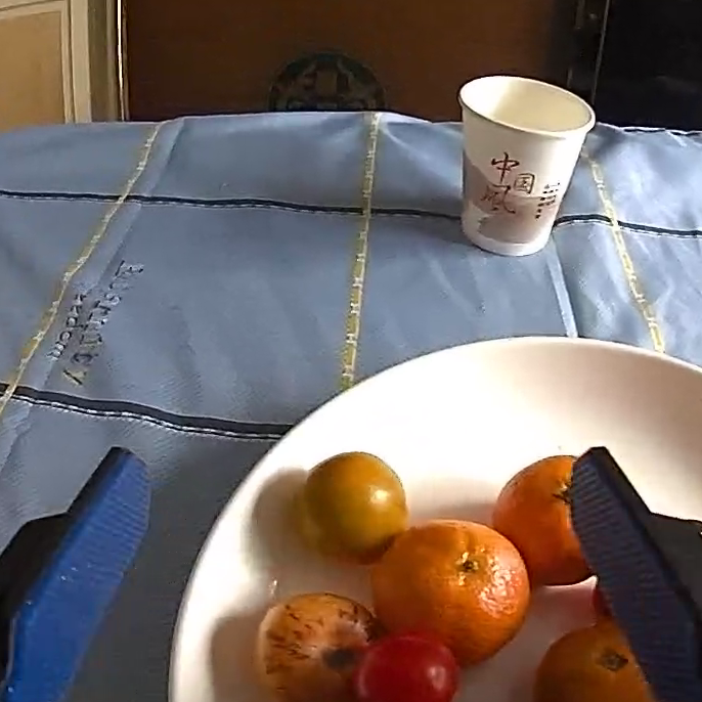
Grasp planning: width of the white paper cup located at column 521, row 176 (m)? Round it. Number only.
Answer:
0.06
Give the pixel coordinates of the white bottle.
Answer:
not in view
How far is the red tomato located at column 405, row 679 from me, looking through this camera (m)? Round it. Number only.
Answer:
0.14
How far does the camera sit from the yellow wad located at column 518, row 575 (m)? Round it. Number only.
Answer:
not visible
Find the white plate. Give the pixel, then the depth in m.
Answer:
column 580, row 383, 0.25m
